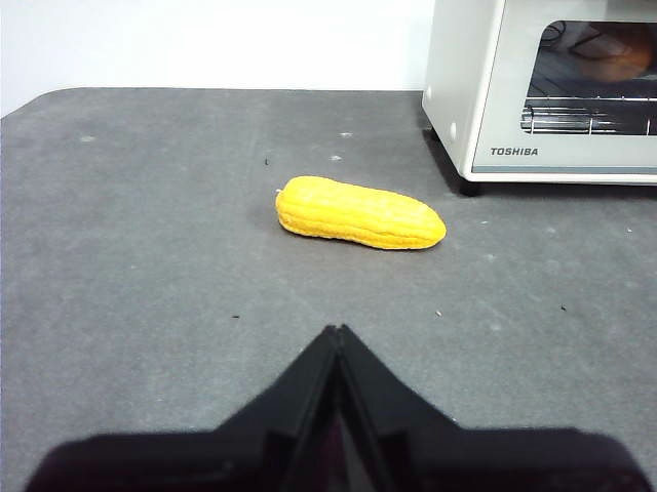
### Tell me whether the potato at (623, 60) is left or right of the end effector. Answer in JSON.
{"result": "right"}

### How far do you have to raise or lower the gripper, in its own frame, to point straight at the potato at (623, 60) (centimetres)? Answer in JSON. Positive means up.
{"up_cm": 7.9}

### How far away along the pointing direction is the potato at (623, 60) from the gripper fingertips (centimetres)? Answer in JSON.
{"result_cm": 28.5}

